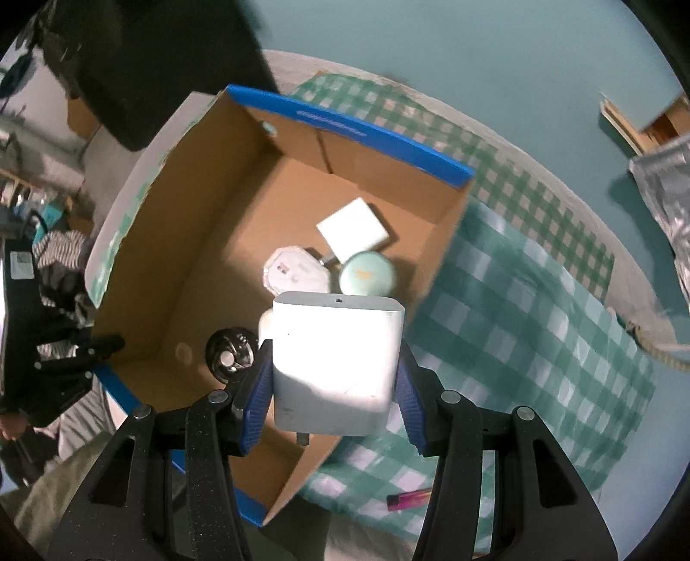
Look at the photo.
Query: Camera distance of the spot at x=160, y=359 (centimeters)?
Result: 26.9
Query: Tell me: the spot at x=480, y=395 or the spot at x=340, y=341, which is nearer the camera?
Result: spot at x=340, y=341
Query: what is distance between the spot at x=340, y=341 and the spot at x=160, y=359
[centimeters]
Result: 28.8
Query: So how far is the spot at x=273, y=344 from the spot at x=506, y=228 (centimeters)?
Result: 26.6
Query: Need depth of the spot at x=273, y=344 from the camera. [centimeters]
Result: 10.1
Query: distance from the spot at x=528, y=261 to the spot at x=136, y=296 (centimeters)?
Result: 41.2
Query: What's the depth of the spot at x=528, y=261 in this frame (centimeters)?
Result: 23.6
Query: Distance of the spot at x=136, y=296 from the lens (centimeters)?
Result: 21.1
